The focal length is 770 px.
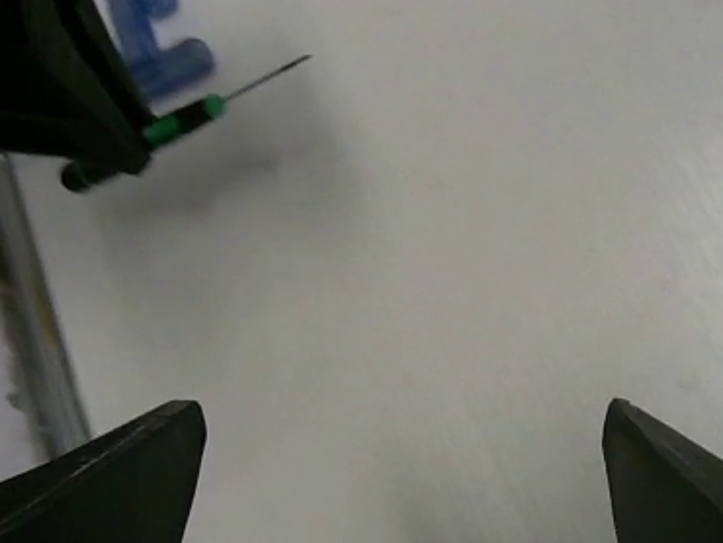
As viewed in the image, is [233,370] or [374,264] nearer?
[374,264]

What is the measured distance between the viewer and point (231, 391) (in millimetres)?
386

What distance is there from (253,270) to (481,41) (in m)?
0.156

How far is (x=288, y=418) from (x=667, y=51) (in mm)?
234

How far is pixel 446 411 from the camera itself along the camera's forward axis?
32.7cm

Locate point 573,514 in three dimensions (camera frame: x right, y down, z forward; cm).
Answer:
(8.4, 9.7, 29.2)

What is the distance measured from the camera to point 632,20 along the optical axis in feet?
1.064

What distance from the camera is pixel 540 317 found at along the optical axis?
1.037 ft

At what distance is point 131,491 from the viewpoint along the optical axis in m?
0.113

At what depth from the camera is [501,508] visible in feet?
1.005

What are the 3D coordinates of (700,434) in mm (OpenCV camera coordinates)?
(128, 61, 275)

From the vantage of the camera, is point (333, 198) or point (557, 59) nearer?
point (557, 59)

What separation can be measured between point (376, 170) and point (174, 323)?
136mm

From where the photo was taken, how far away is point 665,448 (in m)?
0.112

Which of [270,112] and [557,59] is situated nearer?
[557,59]

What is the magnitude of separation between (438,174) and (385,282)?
0.055 meters

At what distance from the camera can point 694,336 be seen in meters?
0.284

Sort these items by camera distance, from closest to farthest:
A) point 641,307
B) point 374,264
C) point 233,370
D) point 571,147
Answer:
point 641,307, point 571,147, point 374,264, point 233,370

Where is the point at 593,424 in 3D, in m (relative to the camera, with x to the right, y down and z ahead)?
(0.093, 0.061, 0.296)

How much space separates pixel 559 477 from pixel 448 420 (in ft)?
0.178

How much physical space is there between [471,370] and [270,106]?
180 millimetres

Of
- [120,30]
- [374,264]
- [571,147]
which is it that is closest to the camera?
[571,147]

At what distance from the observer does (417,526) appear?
32.3 cm
